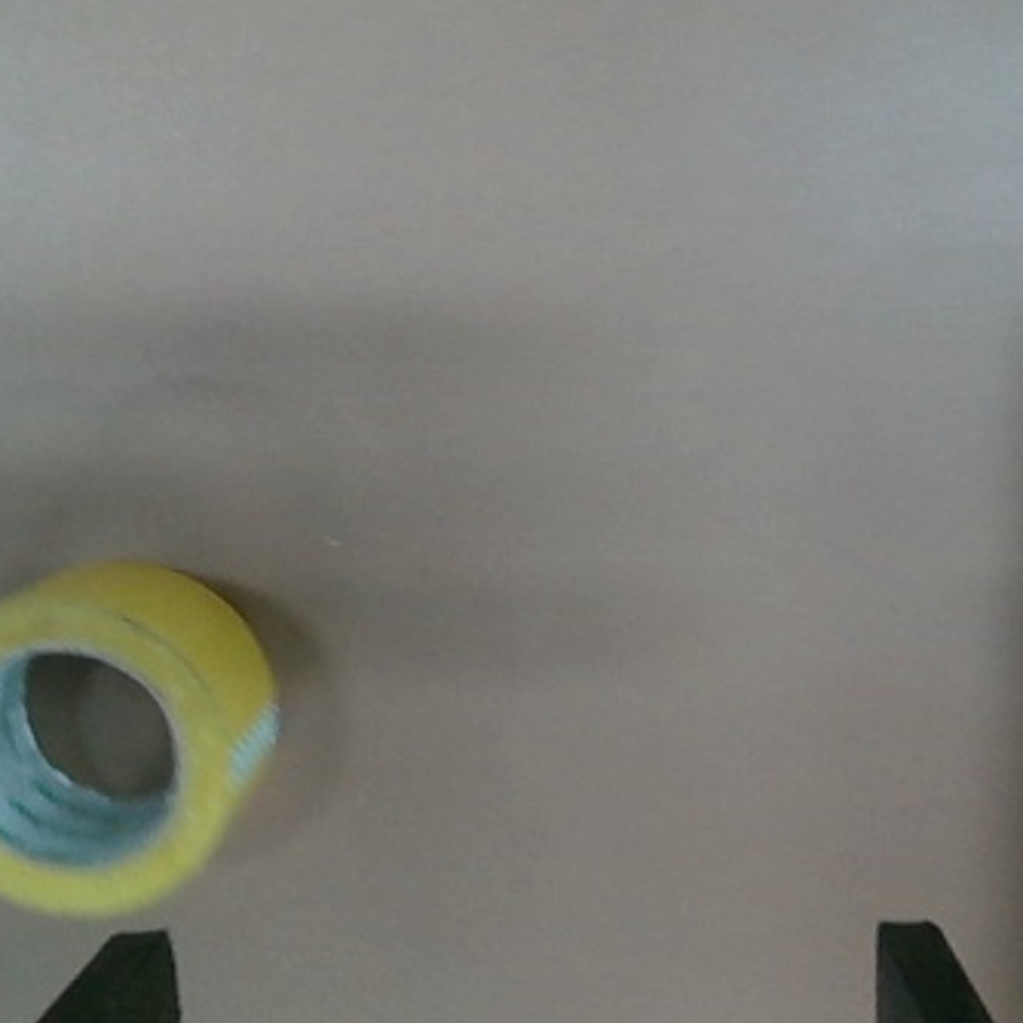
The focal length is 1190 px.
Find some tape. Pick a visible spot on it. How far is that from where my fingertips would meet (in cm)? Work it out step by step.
Where the fingertips would meet: pixel (529, 947), depth: about 16.4 cm
Tape: pixel (59, 846), depth: about 40.0 cm
Ahead = object depth - fingertip depth = 40.0 - 16.4 = 23.6 cm
Right of the fingertips: about -17.5 cm
Down from the fingertips: about 5.2 cm
Distance = sqrt(ahead^2 + right^2 + down^2) = sqrt(23.6^2 + (-17.5)^2 + 5.2^2) = 29.8 cm
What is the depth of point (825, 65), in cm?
36.3
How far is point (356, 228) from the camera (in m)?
0.380
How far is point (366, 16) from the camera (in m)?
0.366
